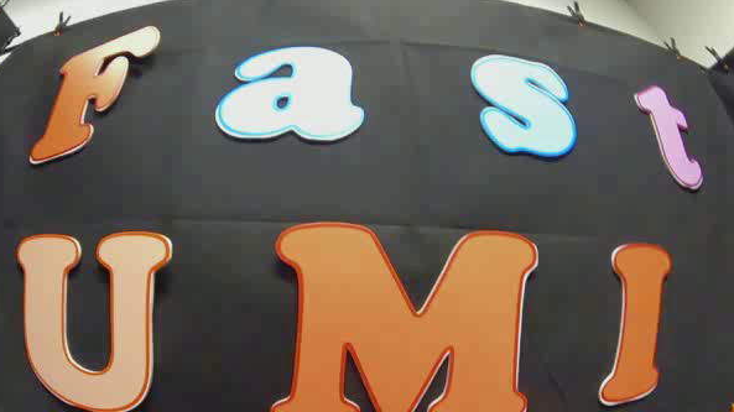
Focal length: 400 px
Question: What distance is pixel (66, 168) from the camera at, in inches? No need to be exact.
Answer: Roughly 21 in.

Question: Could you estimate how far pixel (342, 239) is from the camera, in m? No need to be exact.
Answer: Estimated at 0.52 m.

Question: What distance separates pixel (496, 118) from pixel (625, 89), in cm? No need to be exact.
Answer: That's roughly 41 cm.

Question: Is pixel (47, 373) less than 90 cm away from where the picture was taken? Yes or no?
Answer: yes

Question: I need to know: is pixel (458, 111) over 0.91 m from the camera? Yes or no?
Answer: no

